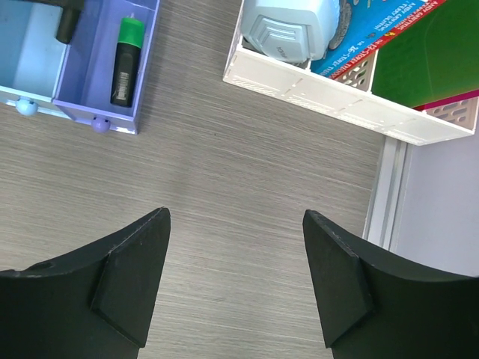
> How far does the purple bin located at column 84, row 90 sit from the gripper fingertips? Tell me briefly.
approx 29.9 cm
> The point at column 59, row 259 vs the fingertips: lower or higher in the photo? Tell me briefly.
The point at column 59, row 259 is lower in the photo.
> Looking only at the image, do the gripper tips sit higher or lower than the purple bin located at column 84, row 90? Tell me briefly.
In the image, the gripper tips appear lower than the purple bin located at column 84, row 90.
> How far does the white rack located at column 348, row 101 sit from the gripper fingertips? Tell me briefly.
approx 28.1 cm
